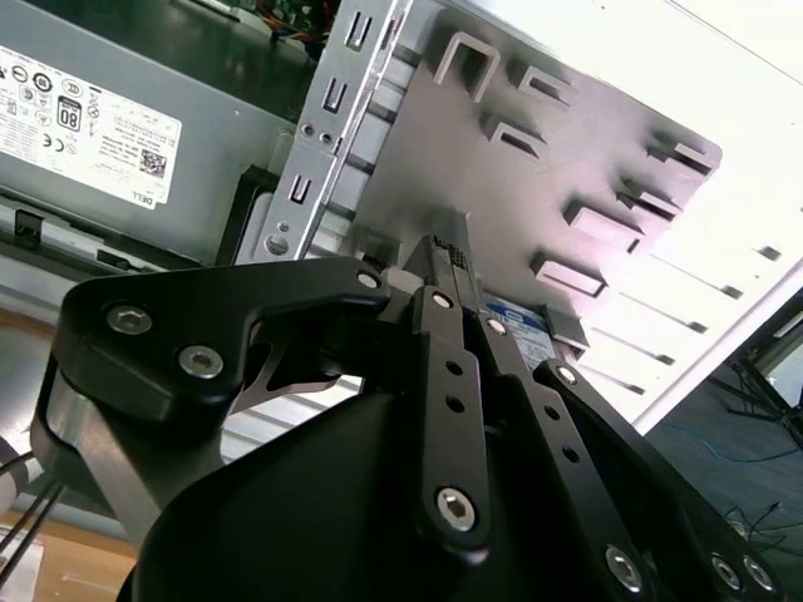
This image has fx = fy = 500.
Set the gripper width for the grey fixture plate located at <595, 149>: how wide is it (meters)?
approximately 0.210 m
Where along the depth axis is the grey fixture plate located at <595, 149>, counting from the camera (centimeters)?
approximately 34.0 cm
